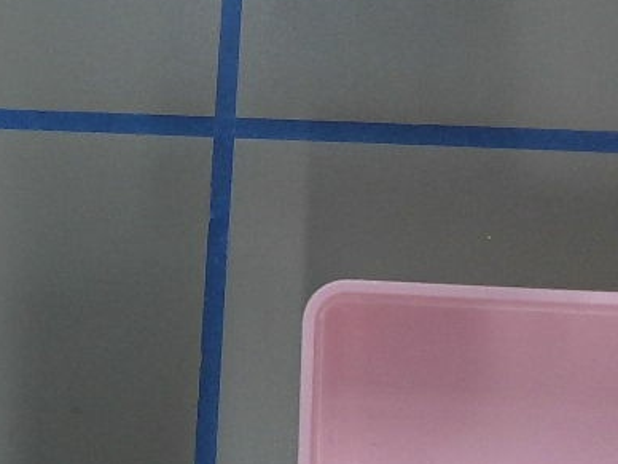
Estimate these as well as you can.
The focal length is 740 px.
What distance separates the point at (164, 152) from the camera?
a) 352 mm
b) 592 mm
a
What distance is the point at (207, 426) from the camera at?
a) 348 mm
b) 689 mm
a
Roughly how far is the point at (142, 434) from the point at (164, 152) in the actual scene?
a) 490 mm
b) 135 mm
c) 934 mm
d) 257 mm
b
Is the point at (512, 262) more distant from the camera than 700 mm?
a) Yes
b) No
b
